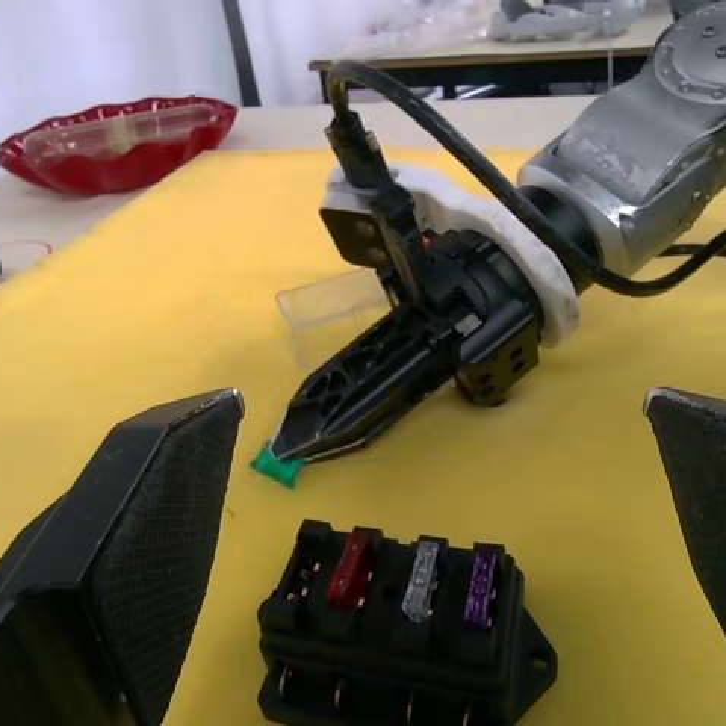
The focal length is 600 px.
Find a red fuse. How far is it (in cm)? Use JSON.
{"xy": [347, 569], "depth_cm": 15.1}
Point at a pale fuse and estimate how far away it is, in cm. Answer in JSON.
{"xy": [424, 575], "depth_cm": 14.7}
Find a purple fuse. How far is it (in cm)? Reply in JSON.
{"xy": [480, 581], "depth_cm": 14.4}
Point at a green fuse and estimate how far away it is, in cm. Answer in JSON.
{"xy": [273, 463], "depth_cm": 22.2}
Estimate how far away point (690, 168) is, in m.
0.217
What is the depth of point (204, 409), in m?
0.089
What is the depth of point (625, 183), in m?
0.217
